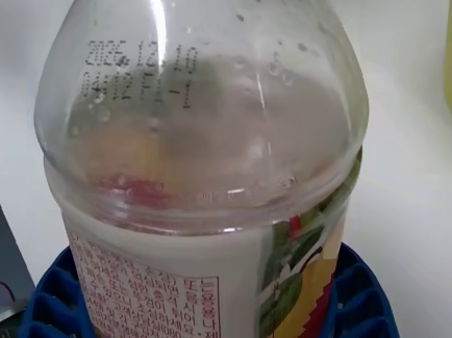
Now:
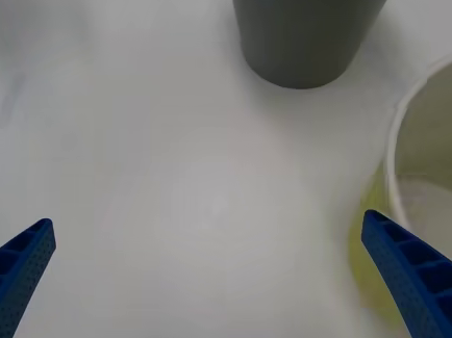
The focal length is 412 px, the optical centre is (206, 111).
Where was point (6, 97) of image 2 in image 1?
[33, 119]
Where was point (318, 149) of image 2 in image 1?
[372, 32]
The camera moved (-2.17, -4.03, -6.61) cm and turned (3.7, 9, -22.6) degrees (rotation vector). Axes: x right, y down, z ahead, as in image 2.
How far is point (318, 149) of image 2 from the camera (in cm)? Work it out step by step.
In image 1: (372, 32)
Lens distortion: small
With the camera's turn undone = (372, 32) rotated by (-3.7, -9, 22.6) degrees = (313, 115)
Shift in y = 115 - 149 = -34 px
Pixels from centre = 115 - 111 = 4 px
Depth = (focal length * move down - pixels from centre * move ahead) / shift = (412 * (-4.03) - 4 * (-6.61)) / (-34) = (-1660.36 - (-26.44)) / (-34) = -1633.92 / (-34) = 48.1 cm
